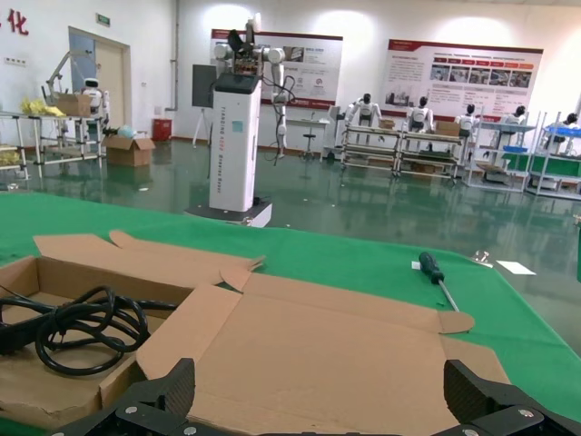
In the comparison between the spot at pixel (450, 293) and the spot at pixel (521, 271), the closer to the camera is the spot at pixel (450, 293).
The camera is separated from the spot at pixel (427, 169) by 6.07 meters.
The camera sees the spot at pixel (498, 167) at a depth of 5.44 meters.
The distance between the lens and the spot at pixel (193, 173) is 4.79 meters.
From the viewpoint of this photo, the spot at pixel (562, 48) is 5.64 meters away.
The z-distance from the camera to the spot at pixel (355, 20) is 5.98 meters.
